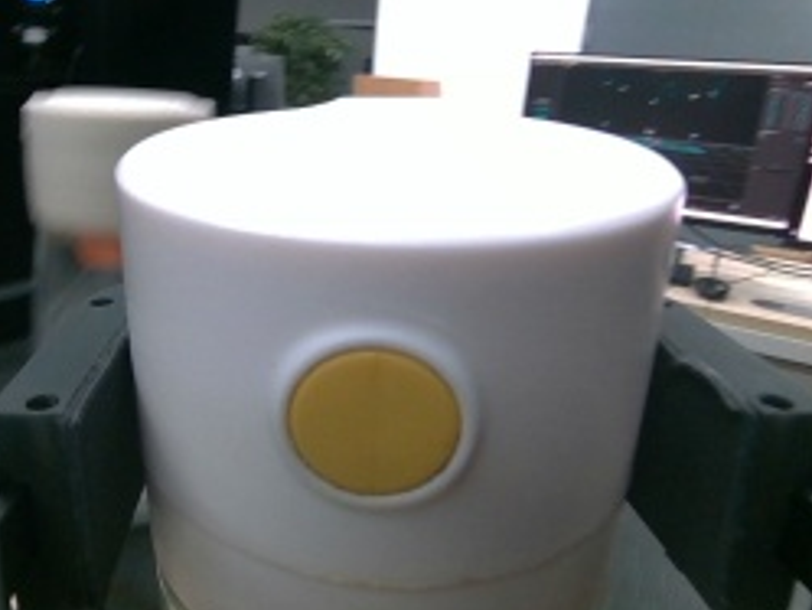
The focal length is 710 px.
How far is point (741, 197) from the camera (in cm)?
147.4
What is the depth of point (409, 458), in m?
0.064
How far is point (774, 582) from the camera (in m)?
0.074
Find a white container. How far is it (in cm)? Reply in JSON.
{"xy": [399, 252], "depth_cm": 5.8}
